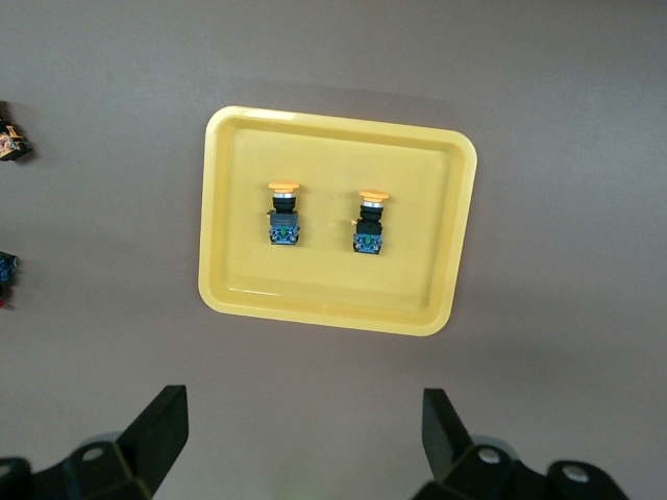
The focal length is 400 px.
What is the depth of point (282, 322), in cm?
56.5
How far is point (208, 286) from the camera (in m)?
0.532
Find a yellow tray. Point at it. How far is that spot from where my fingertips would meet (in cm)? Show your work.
Where the fingertips would meet: at (309, 398), depth: about 16.4 cm
Yellow tray: at (397, 291), depth: about 55.2 cm
Forward = object depth - fingertip depth = 55.2 - 16.4 = 38.8 cm
Right of the fingertips: about 9.5 cm
Down from the fingertips: about -0.6 cm
Total distance = sqrt(forward^2 + right^2 + down^2) = sqrt(38.8^2 + 9.5^2 + (-0.6)^2) = 40.0 cm
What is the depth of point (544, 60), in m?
0.489
